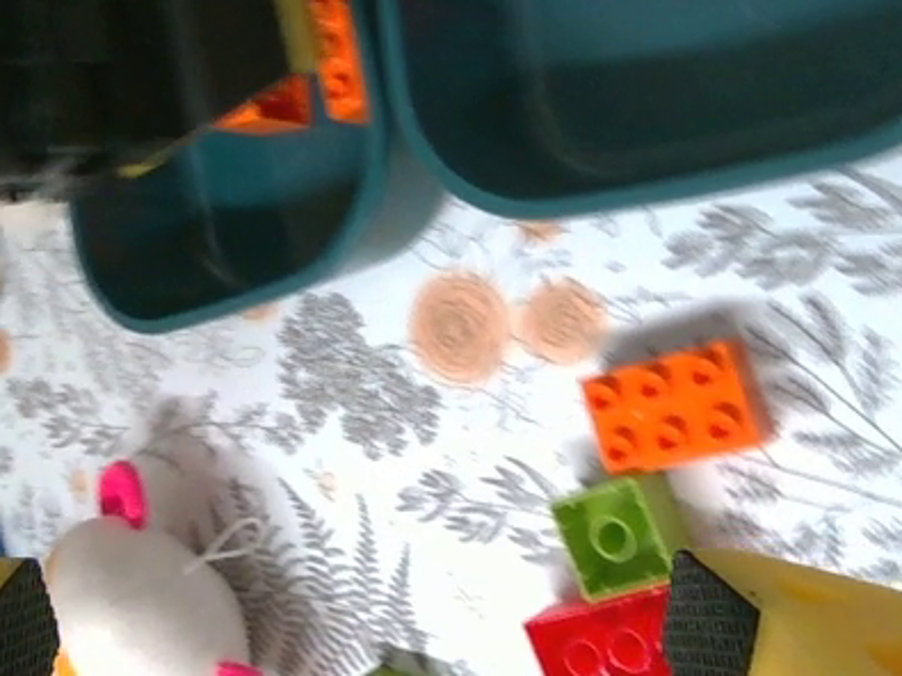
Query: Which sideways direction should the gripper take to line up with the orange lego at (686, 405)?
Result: right
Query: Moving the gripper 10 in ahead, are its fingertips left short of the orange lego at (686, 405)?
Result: no
